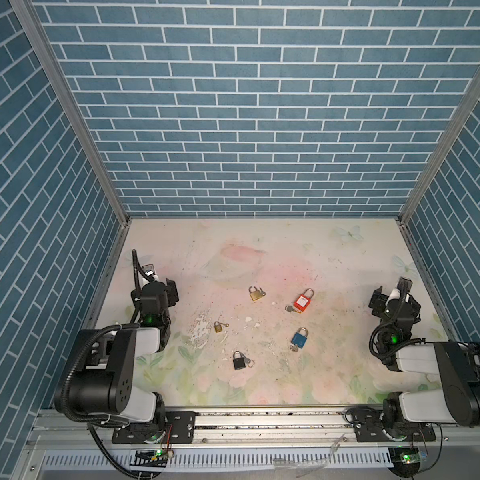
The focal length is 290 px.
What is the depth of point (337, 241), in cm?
116.4
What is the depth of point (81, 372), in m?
0.457
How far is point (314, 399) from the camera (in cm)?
80.0
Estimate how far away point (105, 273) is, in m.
1.118
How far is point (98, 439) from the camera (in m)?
0.702
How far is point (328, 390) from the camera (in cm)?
81.8
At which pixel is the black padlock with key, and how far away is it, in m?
(240, 361), 0.855 m
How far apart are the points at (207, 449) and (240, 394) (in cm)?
14.7
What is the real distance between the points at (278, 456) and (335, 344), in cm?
33.6
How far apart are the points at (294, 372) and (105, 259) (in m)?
0.808
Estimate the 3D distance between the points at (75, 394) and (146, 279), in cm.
38.5
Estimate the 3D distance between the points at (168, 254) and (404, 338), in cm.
82.0
